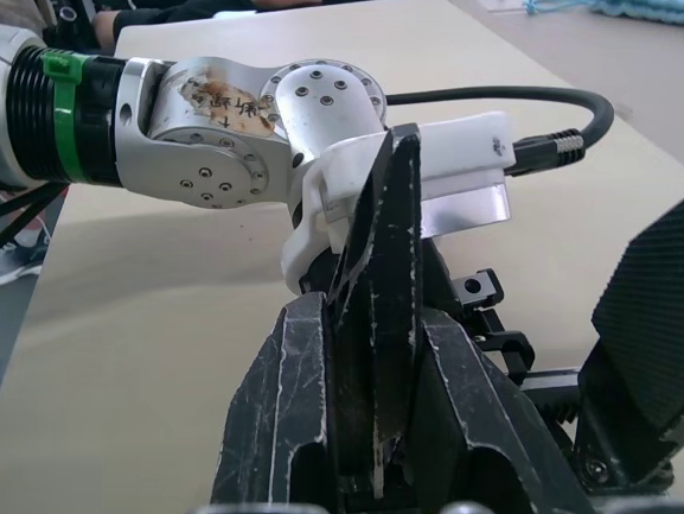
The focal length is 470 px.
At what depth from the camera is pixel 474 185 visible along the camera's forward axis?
0.107 meters

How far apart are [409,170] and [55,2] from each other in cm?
154.2

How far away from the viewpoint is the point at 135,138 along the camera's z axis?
186 mm

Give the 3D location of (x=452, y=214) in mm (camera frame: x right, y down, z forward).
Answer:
(25, -10, 106)

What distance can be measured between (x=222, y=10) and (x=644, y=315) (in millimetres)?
1261

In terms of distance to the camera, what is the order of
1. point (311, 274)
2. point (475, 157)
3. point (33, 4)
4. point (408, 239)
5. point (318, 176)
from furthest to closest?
point (33, 4)
point (311, 274)
point (318, 176)
point (475, 157)
point (408, 239)

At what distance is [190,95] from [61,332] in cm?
13.0

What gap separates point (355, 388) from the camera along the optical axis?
0.076 meters

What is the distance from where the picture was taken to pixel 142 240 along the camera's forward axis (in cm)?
26.8

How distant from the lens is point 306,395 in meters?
0.062

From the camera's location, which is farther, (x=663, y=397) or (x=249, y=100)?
(x=249, y=100)

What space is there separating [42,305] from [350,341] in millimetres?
224

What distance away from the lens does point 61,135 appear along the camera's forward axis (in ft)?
0.606

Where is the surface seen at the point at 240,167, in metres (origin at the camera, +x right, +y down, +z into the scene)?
(-0.043, -0.038, 0.197)

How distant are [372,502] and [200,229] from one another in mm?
217

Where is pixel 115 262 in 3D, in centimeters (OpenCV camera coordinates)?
(-12.5, 0.3, 25.6)

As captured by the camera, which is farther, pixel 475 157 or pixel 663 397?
pixel 475 157

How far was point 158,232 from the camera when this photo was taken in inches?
10.74

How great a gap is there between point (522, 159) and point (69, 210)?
0.275m

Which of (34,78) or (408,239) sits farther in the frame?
(34,78)

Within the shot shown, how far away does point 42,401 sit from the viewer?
19.4 centimetres

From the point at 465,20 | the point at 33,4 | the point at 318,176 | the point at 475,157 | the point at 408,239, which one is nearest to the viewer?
the point at 408,239

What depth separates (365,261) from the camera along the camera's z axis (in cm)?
6.9
